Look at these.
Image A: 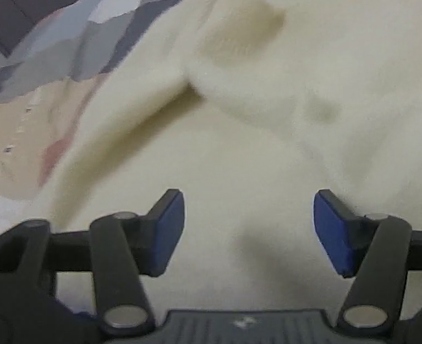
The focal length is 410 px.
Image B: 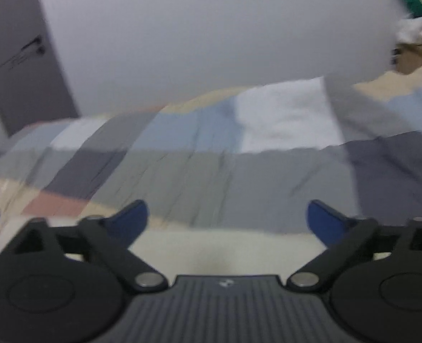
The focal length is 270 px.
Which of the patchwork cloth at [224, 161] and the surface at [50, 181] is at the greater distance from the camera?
The surface at [50, 181], I'd say.
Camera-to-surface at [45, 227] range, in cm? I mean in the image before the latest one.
Looks like 9.2 cm.
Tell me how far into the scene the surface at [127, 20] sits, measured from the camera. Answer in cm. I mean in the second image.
Around 99.2 cm.
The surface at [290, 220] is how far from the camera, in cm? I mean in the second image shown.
That's 30.1 cm.
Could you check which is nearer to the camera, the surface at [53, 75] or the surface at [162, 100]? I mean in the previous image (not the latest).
Closer: the surface at [162, 100]
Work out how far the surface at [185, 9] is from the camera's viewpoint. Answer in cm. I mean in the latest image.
That's 92.4 cm.
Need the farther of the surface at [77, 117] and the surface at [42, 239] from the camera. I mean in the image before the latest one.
That would be the surface at [77, 117].
